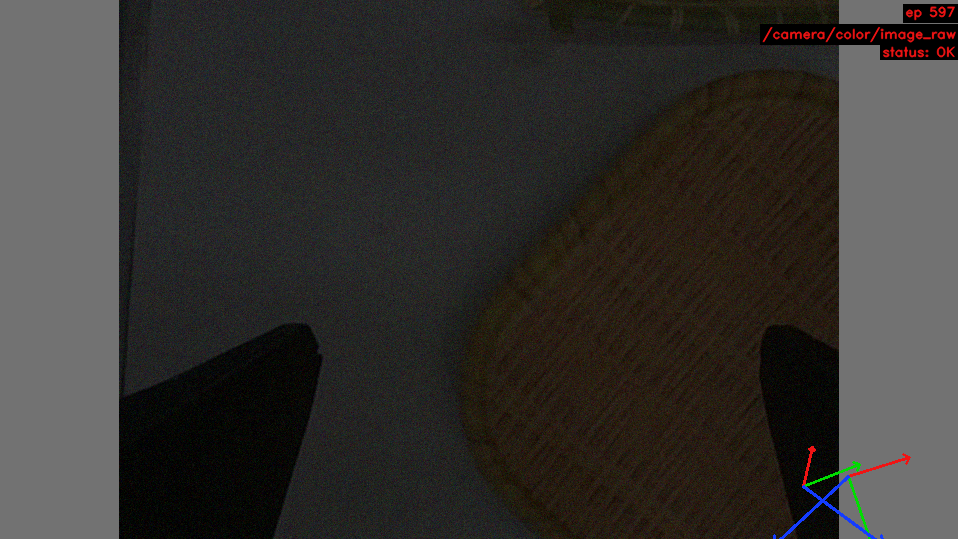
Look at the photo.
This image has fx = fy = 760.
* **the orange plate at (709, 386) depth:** 284 millimeters
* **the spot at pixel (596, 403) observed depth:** 286 millimeters
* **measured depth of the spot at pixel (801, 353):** 120 millimeters
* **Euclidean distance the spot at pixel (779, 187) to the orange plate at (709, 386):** 80 millimeters
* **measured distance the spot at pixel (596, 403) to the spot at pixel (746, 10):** 157 millimeters
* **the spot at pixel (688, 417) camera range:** 285 millimeters
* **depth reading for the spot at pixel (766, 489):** 280 millimeters
